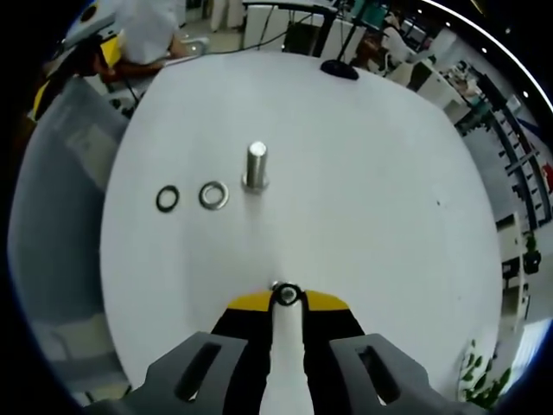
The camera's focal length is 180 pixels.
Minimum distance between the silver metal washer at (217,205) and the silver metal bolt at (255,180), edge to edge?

1.9 cm.

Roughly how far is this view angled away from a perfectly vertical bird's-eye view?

22°.

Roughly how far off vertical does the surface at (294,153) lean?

90°.

